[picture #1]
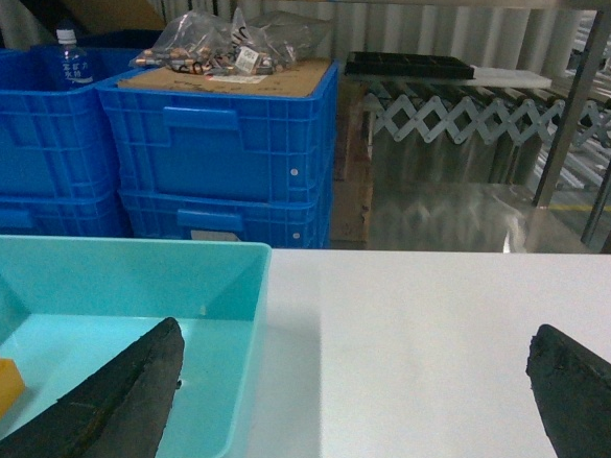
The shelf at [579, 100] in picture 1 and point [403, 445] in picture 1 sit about 1244 mm from each other.
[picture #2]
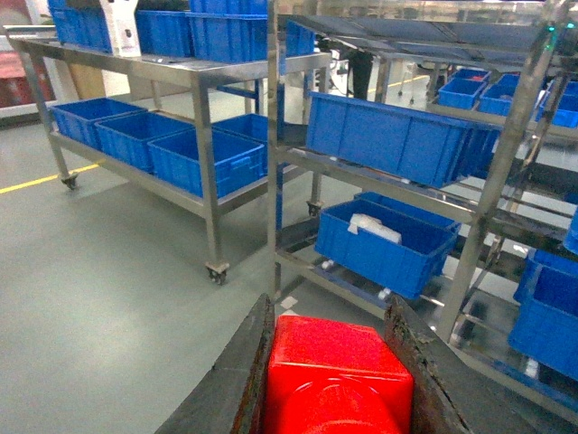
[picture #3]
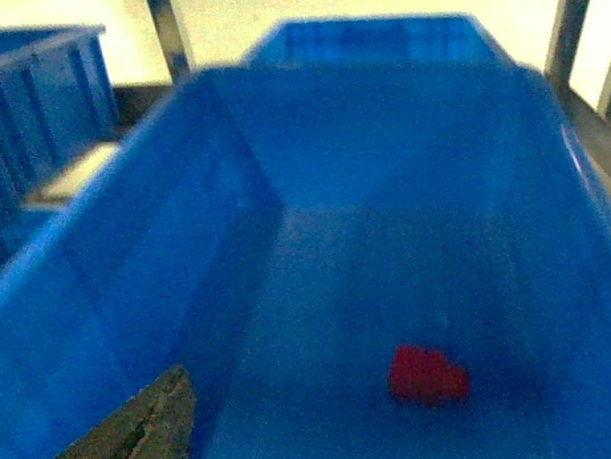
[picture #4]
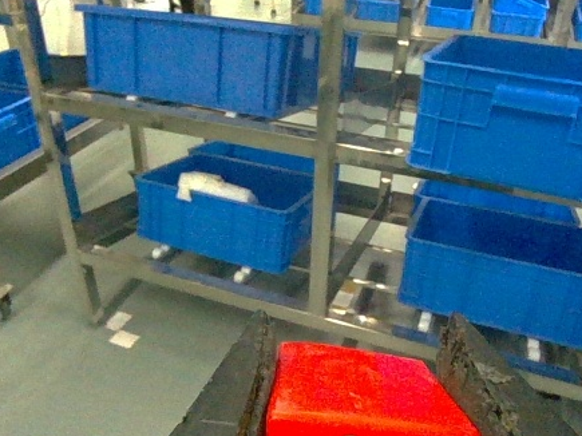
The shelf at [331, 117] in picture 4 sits 938 mm from the camera.
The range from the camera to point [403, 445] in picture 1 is 348 mm.
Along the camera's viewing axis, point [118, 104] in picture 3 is 1059 mm out.
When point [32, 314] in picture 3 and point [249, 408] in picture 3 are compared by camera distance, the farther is point [249, 408] in picture 3.
